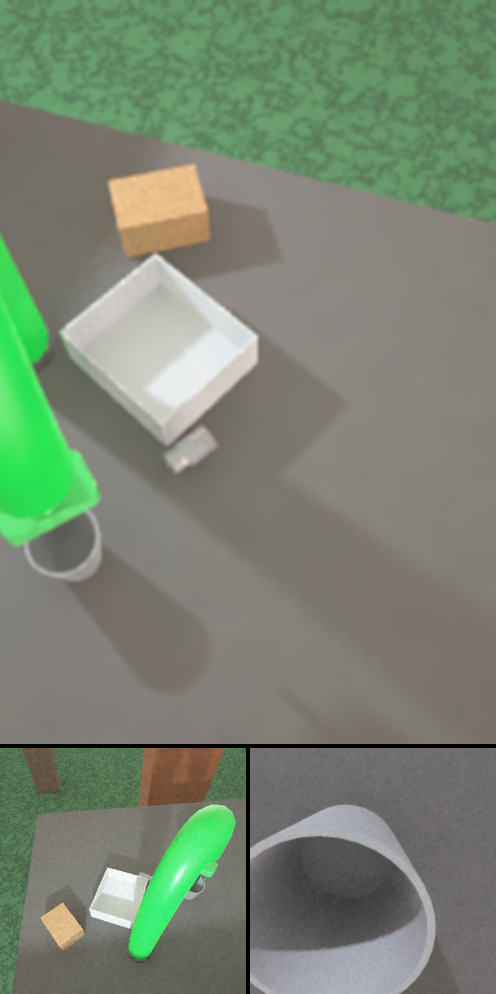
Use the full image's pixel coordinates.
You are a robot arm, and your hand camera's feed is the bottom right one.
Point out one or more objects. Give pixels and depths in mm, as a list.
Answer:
- cup (327,913): 201 mm

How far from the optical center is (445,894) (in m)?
0.22

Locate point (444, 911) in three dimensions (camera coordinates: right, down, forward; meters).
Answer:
(0.043, 0.024, 0.220)

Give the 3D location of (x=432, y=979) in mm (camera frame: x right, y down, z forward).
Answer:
(39, 72, 241)

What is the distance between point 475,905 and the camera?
218mm

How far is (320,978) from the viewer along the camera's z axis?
0.540 feet

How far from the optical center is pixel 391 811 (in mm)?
198

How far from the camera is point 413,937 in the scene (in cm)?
15.3

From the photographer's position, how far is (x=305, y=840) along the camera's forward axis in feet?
0.66

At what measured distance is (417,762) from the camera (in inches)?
7.36

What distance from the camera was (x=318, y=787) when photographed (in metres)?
0.19
